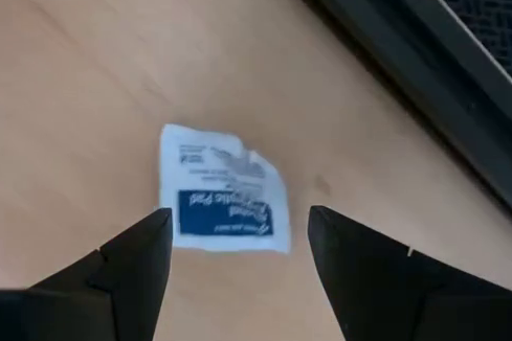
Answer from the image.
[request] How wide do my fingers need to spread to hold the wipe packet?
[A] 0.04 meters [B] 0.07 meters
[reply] A
